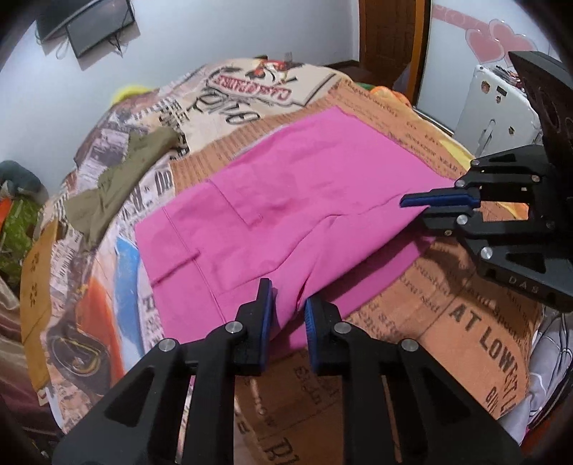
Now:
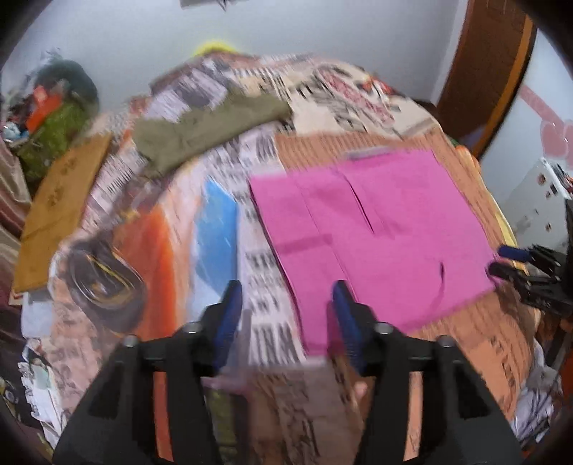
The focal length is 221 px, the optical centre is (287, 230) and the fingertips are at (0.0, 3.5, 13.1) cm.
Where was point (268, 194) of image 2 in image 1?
[145, 234]
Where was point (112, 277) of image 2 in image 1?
[83, 349]
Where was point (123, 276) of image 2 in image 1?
[90, 346]
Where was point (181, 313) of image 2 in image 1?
[123, 365]
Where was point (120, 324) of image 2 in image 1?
[101, 385]
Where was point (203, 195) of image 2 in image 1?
[116, 253]
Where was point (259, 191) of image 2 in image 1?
[139, 235]
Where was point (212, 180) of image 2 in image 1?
[121, 235]
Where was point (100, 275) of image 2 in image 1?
[75, 350]
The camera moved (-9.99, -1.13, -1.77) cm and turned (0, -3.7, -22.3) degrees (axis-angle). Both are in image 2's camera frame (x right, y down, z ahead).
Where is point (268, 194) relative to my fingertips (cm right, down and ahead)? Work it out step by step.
Match in image 1: (145, 234)
Lens distortion: too large to triangulate
Depth by eye ≈ 20.7 cm
Right of the camera = (x - centre x) · depth / focal length = (268 - 287) · 20.7 / 221 = -1.8 cm
Down from the camera = (y - centre y) · depth / focal length = (194 - 230) · 20.7 / 221 = -3.4 cm
From the fingertips = (right, down, depth) - fingertips = (-1.8, -3.4, 20.7) - (0.0, 3.5, 13.1) = (-1.8, -6.9, 7.6) cm
Would the fingertips close on that exact spot? no
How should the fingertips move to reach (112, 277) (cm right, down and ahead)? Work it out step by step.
Match in image 1: (83, 349)
Lens distortion: too large to triangulate
Depth by eye ≈ 21.1 cm
Right of the camera ≈ -22.5 cm
Down from the camera ≈ 6.0 cm
From the fingertips = (right, down, depth) - fingertips = (-22.5, 6.0, 21.1) - (0.0, 3.5, 13.1) = (-22.5, 2.5, 8.0) cm
Would the fingertips close on that exact spot? no
